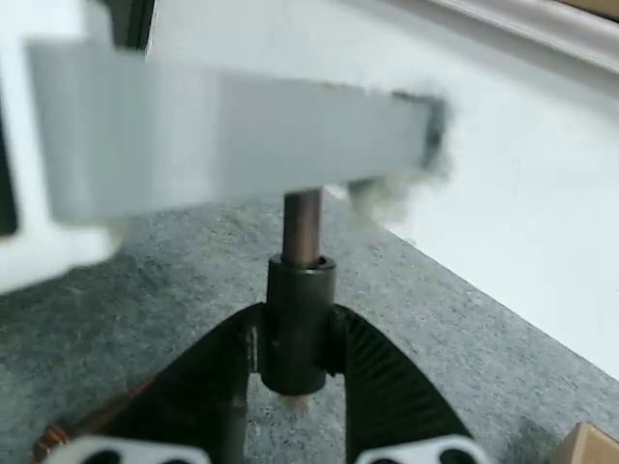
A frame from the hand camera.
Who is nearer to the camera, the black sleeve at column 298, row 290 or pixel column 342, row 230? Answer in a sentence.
Of the black sleeve at column 298, row 290 and pixel column 342, row 230, the shallower in depth is the black sleeve at column 298, row 290.

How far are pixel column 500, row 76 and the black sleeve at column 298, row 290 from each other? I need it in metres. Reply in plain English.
Straight-line distance, pixel column 500, row 76 to the black sleeve at column 298, row 290: 0.377 metres.

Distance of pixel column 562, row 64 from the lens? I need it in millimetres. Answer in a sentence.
The depth of pixel column 562, row 64 is 381 millimetres.

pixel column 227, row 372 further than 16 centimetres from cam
no

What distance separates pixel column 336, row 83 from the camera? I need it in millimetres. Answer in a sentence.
The z-distance from the camera to pixel column 336, row 83 is 506 millimetres.

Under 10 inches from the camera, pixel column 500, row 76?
no

